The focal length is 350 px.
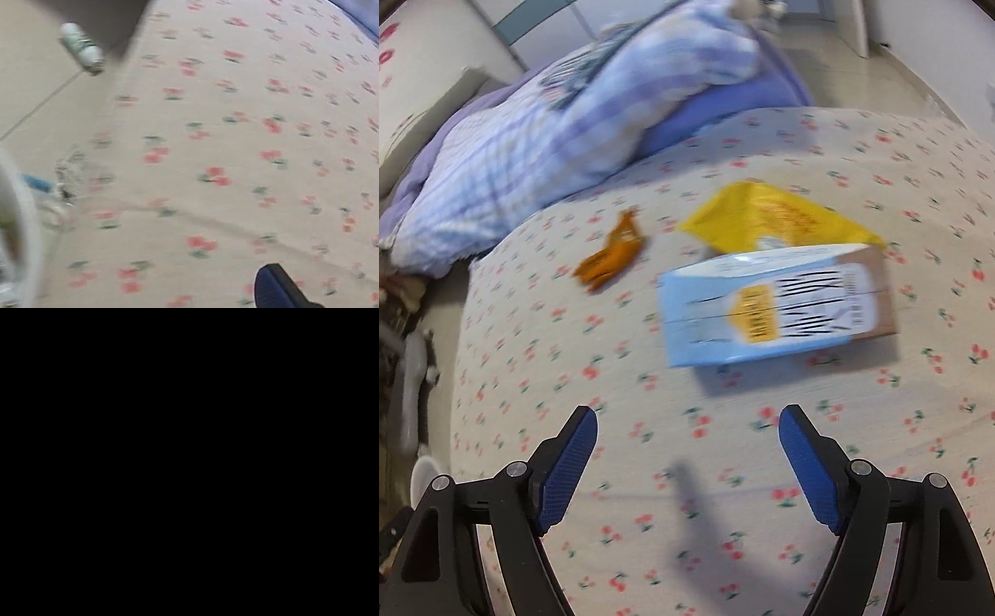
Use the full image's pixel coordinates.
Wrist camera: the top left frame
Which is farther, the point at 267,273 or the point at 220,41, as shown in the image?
the point at 220,41

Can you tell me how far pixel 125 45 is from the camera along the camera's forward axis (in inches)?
25.97

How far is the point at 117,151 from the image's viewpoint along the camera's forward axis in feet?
0.682

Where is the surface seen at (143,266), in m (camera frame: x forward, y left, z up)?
(0.178, 0.024, -0.061)

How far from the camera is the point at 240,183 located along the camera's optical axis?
0.216 meters

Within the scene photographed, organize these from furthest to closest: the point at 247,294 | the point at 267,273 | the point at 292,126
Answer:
1. the point at 292,126
2. the point at 247,294
3. the point at 267,273

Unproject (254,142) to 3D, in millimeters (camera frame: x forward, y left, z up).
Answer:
(234, -45, 8)

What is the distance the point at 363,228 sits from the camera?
0.236 m

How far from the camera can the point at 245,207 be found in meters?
0.210

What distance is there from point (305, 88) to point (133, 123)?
0.494 ft

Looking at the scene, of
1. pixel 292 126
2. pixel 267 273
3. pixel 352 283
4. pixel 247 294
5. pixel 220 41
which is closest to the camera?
pixel 267 273

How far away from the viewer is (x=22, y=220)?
0.175 meters

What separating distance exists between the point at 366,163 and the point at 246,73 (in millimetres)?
126

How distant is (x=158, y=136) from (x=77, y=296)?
0.361ft

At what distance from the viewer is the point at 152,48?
0.255 meters

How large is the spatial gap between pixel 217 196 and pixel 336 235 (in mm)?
95

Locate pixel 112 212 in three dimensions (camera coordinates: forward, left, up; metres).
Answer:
(0.188, 0.043, -0.033)

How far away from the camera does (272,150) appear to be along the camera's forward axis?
0.772 ft

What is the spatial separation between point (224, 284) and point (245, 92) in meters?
0.139

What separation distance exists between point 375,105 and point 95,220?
285 mm

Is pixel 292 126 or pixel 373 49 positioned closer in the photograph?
pixel 292 126

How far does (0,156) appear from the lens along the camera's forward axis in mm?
184

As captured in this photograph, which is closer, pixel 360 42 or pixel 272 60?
pixel 272 60
